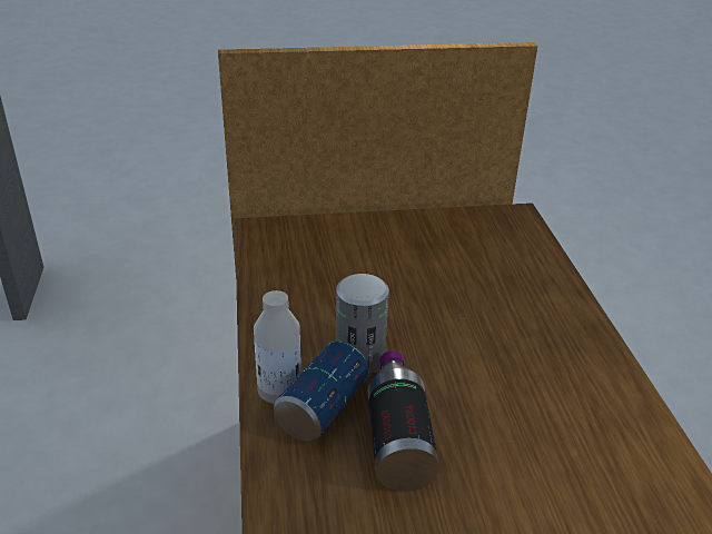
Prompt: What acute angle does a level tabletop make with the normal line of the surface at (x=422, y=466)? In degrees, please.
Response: 0 degrees

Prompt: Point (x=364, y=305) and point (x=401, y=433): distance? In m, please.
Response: 0.17m

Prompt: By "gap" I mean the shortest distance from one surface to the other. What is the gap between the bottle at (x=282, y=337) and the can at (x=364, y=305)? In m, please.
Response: 0.06m

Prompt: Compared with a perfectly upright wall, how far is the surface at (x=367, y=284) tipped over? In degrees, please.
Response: 90 degrees

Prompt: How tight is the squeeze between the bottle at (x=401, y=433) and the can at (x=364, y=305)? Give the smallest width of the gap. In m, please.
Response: 0.01m

